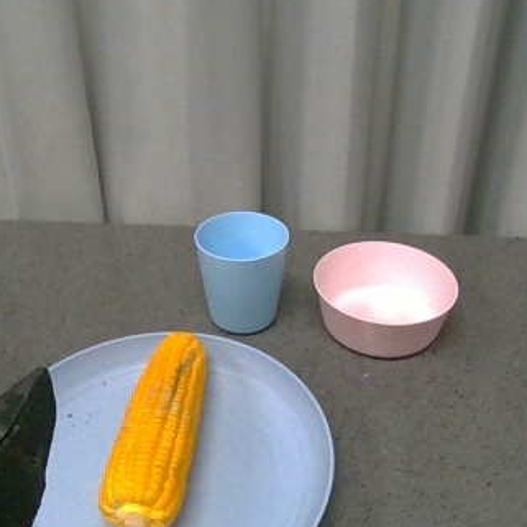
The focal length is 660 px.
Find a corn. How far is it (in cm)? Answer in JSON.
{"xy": [148, 467], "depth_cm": 37.3}
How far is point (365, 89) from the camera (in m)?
0.65
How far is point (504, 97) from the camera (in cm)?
67.2
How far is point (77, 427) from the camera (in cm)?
46.0
